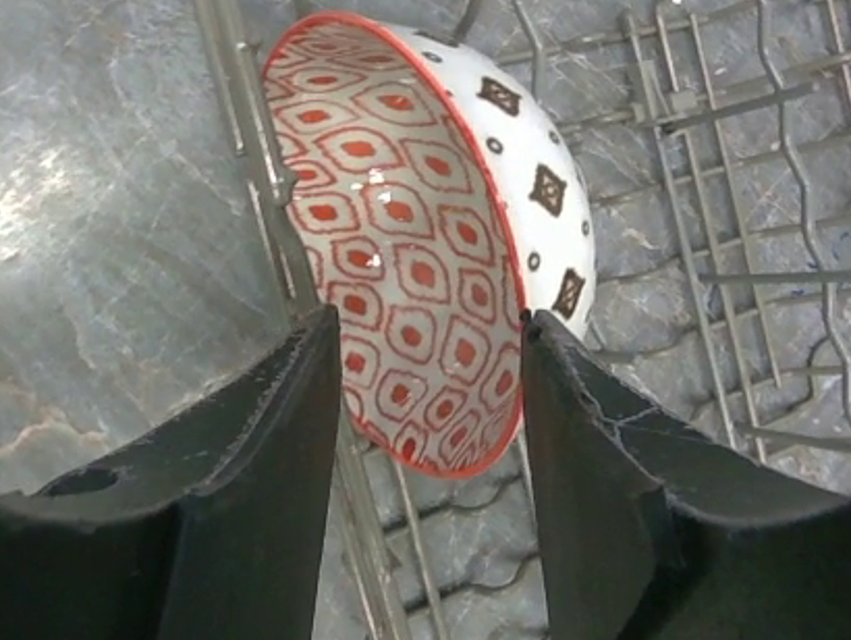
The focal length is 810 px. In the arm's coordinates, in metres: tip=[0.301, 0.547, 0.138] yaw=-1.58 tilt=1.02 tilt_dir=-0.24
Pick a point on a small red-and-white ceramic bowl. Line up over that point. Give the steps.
Small red-and-white ceramic bowl: pixel (443, 221)
Spot straight below the gripper: (298, 329)
Offset right in the image ≈ 0.037 m
Offset up in the image ≈ 0.033 m
Image right, in the arm's axes = (cos(yaw), sin(yaw)) = (cos(-1.58), sin(-1.58)) = (-0.009, -1.000)
Image up, in the arm's axes = (-sin(yaw), cos(yaw)) = (1.000, -0.009)
Move = offset right × image right + offset up × image up = 0.037 × (-0.009, -1.000) + 0.033 × (1.000, -0.009) = (0.033, -0.037) m
Target = tip + move = (0.301, 0.547) + (0.033, -0.037) = (0.334, 0.510) m
Distance to move = √(0.033² + (-0.037)²) = 0.050 m
Lined up to begin with (within 0.02 m)? 0.050 ≥ 0.02, so no
